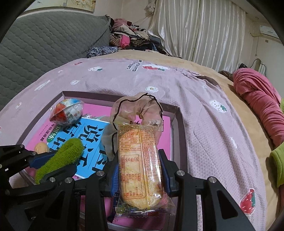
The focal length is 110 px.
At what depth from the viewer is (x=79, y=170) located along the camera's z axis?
13.4 cm

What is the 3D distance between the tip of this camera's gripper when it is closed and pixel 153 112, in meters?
0.067

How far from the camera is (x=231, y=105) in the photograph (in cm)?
31.5

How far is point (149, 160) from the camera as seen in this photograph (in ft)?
0.312

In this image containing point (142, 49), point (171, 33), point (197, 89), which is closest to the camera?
point (197, 89)

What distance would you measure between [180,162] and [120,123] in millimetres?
104

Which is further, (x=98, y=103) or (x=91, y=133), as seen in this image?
(x=98, y=103)

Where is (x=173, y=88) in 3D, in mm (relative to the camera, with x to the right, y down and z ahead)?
(106, -116, 326)

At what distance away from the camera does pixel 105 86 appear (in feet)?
0.986

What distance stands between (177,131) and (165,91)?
0.153m

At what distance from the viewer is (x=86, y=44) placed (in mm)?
773

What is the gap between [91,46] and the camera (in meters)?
0.848

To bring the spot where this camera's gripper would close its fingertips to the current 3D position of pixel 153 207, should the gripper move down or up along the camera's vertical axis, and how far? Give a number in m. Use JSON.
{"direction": "down", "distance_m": 0.031}

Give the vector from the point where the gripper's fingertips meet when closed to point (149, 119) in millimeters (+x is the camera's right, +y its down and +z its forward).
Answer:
(10, -44, 26)

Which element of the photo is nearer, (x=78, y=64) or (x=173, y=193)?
(x=173, y=193)

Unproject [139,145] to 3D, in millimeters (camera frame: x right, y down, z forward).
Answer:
(-2, 21, 105)

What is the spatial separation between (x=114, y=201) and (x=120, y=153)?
6.9 centimetres

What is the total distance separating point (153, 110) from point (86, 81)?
11.22 inches

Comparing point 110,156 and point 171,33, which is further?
point 171,33

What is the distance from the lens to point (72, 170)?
0.116 meters

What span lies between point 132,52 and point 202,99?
105.6 centimetres

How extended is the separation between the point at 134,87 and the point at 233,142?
1.004ft

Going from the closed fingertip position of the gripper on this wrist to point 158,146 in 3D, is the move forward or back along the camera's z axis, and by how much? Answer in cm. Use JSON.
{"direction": "forward", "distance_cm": 4.8}

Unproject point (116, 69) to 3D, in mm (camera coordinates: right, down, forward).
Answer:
(-109, -238, 426)

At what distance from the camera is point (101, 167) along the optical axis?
0.144m

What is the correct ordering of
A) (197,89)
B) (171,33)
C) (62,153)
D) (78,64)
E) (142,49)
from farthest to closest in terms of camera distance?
(171,33), (142,49), (78,64), (197,89), (62,153)

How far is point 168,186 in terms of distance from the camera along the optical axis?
67mm
